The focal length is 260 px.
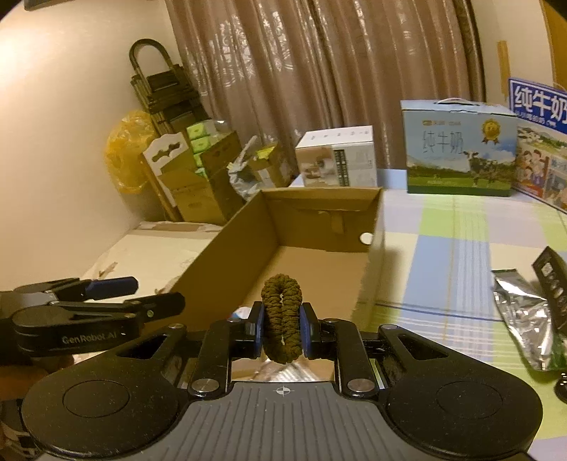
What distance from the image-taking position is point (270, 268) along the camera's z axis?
0.48 metres

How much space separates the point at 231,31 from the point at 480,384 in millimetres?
1883

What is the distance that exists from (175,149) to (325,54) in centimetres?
101.5

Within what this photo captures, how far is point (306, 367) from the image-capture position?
1.008ft

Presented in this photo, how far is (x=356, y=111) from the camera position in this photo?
4.422 feet

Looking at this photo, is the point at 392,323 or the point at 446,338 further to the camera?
the point at 392,323

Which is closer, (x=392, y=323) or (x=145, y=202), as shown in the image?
(x=392, y=323)

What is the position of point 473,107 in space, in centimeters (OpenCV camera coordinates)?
(41.0, -29.4, 39.9)

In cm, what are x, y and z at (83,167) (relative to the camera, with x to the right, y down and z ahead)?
(-115.4, -45.2, 116.0)

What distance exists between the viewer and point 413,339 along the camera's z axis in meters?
0.08

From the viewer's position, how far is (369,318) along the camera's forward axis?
0.34m

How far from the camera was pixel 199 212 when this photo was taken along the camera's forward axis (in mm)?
1273

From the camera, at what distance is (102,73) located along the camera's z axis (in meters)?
1.09

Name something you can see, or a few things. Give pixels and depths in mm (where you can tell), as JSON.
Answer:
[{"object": "cardboard box", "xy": [371, 255], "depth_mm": 280}, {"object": "foil packet", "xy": [524, 318]}]

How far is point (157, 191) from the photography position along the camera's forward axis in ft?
4.31

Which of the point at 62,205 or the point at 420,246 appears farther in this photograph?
the point at 62,205

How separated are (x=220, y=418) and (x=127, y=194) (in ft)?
5.71

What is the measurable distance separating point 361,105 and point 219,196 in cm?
95.4
